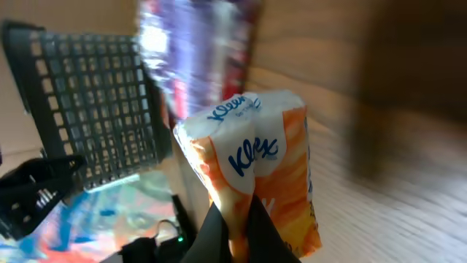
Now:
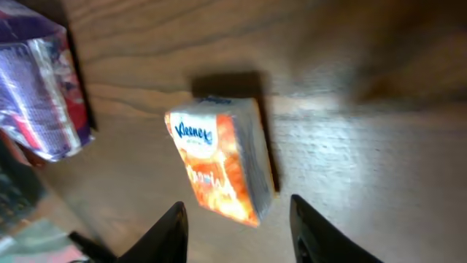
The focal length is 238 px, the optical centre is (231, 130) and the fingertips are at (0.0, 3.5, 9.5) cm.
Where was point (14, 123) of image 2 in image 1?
[174, 88]
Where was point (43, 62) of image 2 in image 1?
[222, 30]
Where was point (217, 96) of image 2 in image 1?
out of view
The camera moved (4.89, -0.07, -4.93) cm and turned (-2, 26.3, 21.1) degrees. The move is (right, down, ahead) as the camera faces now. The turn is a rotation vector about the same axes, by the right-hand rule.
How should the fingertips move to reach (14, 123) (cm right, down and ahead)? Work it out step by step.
In image 1: (174, 88)
Lens distortion: small
Without the rotation = (174, 88) rotated by (2, -26.3, -21.1) degrees = (16, 121)
Parallax in x = 16 - 14 = 2 px, too small to triangulate
Depth ≈ 19.7 cm
Right of the camera ≈ -18.2 cm
Down from the camera ≈ -0.6 cm
Offset = (right, down, depth) - fingertips = (-18.2, -0.6, 19.7) - (0.0, 3.5, 9.5) = (-18.2, -4.1, 10.2) cm
Between the fingers? no
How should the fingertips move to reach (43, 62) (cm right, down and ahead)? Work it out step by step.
In image 1: (222, 30)
Lens distortion: small
Without the rotation = (222, 30) rotated by (2, -26.3, -21.1) degrees = (56, 36)
Parallax in y = 36 - 62 = -26 px
Pixels from centre = 36 - 130 = -94 px
Depth = (focal length · move down - pixels from centre · move ahead) / parallax = (238 · (-0.07) - (-94) · (-4.93)) / (-26) = (-16.66 - 463.42) / (-26) = -480.08 / (-26) = 18.5 cm
Right of the camera ≈ -14.8 cm
Down from the camera ≈ -5.4 cm
Offset = (right, down, depth) - fingertips = (-14.8, -5.4, 18.5) - (0.0, 3.5, 9.5) = (-14.8, -8.9, 9.0) cm
Between the fingers? no
